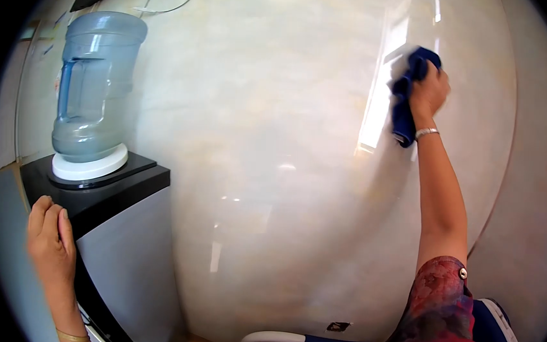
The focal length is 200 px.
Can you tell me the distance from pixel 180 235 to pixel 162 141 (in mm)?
251

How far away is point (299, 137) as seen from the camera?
37.6cm

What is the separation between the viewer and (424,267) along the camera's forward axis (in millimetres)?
169

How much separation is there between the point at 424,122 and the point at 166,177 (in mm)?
518

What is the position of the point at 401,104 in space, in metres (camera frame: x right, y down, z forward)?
(0.240, -0.130, 0.304)

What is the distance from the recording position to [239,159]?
409 millimetres

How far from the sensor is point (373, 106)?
0.340m

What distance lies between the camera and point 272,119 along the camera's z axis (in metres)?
0.377

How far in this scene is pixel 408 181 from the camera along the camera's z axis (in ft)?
1.214

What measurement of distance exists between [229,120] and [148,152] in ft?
0.777

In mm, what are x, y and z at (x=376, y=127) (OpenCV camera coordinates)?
(203, -88, 349)

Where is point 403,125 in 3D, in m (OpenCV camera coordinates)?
(0.241, -0.088, 0.307)

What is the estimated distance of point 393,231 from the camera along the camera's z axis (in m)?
0.402

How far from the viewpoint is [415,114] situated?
11.08 inches

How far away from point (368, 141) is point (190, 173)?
390mm

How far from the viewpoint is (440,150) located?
0.231m
